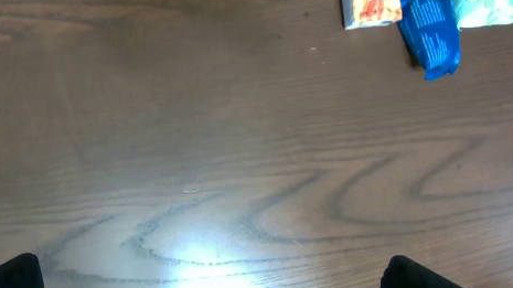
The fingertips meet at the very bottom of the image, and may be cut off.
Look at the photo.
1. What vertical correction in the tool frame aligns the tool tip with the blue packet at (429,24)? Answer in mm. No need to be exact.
26 up
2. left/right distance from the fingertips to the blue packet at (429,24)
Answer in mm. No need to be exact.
228 to the right
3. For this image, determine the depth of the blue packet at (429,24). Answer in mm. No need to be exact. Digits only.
368
